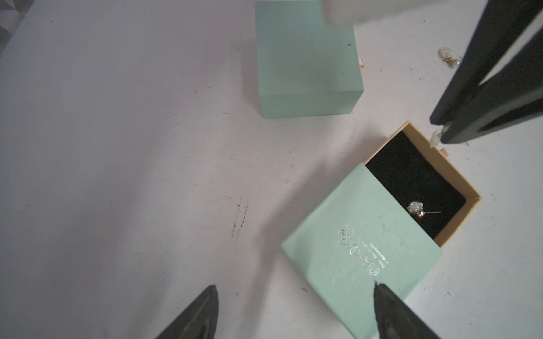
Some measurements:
So how far away from us is the mint sleeve at (361, 250) in this picture in metres? Return JSON. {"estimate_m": 0.144}
Which is nearest the camera out of point (345, 197) and point (475, 247)? Return JSON. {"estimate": "point (345, 197)"}
For this photo, is point (73, 182) or point (343, 270) closer to the camera? Return JSON. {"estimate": "point (343, 270)"}
Where along the depth axis is point (265, 254), counting from the camera in metres? Return JSON. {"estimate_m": 0.172}
From the camera, how far is point (351, 145) in metres? Return JSON. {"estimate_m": 0.192}
If I'm looking through this camera, how far away is point (222, 138) in metres? Return JSON. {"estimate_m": 0.192}
